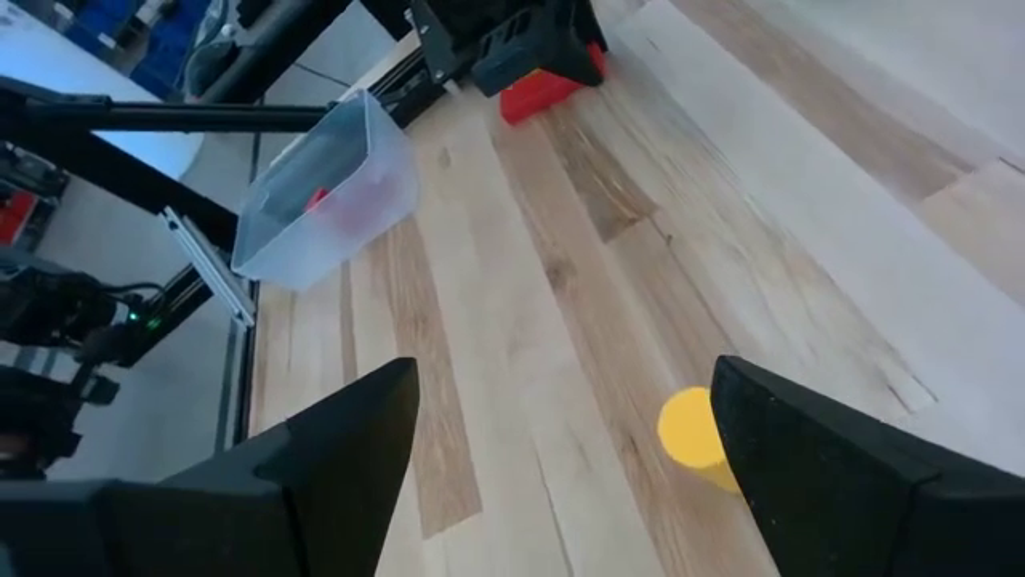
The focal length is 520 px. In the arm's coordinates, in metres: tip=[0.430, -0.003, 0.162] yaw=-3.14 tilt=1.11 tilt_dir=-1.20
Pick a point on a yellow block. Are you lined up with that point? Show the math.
Yellow block: pixel (689, 431)
Spot straight below the gripper: (771, 521)
Offset right in the image ≈ -0.008 m
Offset up in the image ≈ 0.021 m
Image right, in the arm's axes = (cos(yaw), sin(yaw)) = (cos(-3.14), sin(-3.14)) = (-1.000, -0.002)
Image up, in the arm's axes = (-sin(yaw), cos(yaw)) = (0.002, -1.000)
Move = offset right * image right + offset up * image up = -0.008 * (-1.000, -0.002) + 0.021 * (0.002, -1.000) = (0.008, -0.021) m
Target = tip + move = (0.430, -0.003) + (0.008, -0.021) = (0.438, -0.024) m
Distance to move = sqrt(0.008^2 + (-0.021)^2) = 0.022 m
Lined up (within 0.02 m)? 0.022 >= 0.02, so no
